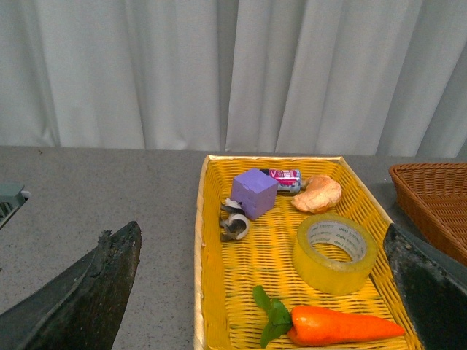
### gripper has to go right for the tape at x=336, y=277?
Yes

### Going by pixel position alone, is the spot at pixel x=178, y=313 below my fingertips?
Yes.

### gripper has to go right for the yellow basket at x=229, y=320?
No

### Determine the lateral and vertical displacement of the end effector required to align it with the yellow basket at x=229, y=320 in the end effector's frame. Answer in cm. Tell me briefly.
It's 1.4 cm to the left and 25.2 cm down.

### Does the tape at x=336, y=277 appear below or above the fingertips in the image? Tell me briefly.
In the image, the tape at x=336, y=277 is below the fingertips.

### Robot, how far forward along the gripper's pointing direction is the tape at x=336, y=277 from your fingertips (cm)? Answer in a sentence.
In the pointing direction, the distance still to close between the jaws and the tape at x=336, y=277 is 17.9 cm.

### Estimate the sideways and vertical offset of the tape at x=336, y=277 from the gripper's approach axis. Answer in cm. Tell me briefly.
You'd move 12.2 cm to the right and 22.6 cm down.

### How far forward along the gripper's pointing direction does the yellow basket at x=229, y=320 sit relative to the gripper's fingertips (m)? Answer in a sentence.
The along-axis distance from the fingertips to the yellow basket at x=229, y=320 works out to 0.136 m.

